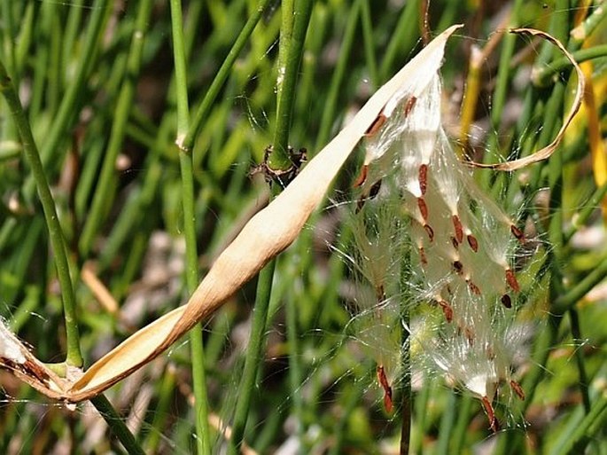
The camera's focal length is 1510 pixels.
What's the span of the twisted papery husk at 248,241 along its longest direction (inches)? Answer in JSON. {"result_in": 4.1}
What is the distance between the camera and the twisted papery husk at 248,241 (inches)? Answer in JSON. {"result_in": 11.4}
